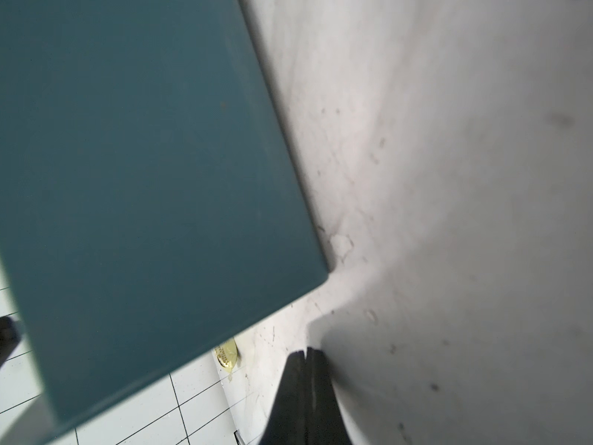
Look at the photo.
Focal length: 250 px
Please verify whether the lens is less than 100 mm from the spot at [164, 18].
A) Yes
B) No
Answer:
A
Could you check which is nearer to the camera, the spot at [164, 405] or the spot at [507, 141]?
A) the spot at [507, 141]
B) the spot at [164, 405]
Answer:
A
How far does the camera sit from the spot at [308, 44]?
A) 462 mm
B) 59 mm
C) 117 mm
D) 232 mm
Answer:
B
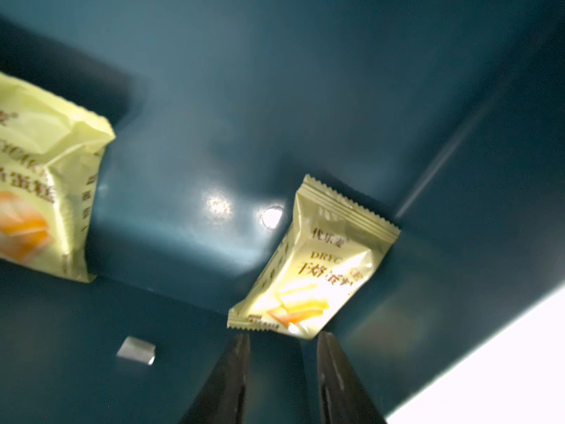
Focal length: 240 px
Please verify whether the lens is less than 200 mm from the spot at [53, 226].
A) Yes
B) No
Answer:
A
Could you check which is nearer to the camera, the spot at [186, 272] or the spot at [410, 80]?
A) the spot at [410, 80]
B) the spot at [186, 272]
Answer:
A
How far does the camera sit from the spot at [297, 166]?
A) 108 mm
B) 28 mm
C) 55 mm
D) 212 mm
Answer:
A
